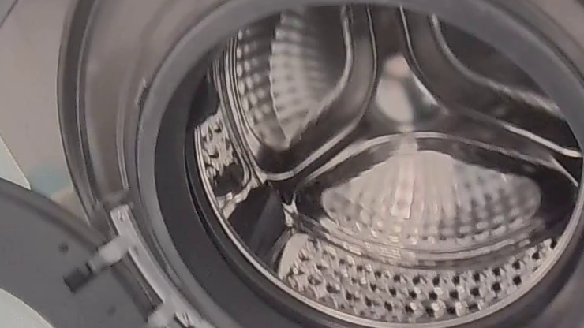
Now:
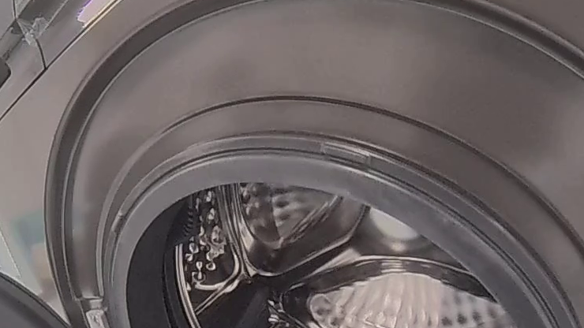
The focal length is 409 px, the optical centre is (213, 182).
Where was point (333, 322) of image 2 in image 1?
[348, 218]
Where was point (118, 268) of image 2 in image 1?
[144, 148]
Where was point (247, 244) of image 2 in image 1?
[254, 148]
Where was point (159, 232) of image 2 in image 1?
[180, 109]
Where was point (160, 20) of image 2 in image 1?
out of view
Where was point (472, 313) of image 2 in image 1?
[483, 195]
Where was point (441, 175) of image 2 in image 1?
out of view
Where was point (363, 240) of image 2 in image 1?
[370, 125]
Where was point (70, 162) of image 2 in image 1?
[83, 46]
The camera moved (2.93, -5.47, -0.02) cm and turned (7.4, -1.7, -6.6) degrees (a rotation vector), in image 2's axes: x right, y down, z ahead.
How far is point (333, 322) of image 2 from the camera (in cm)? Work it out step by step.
In image 1: (348, 218)
Lens distortion: too large to triangulate
Depth by eye ≈ 55.6 cm
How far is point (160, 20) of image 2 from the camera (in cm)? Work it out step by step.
In image 1: out of view, so can't triangulate
Depth by eye ≈ 19.5 cm
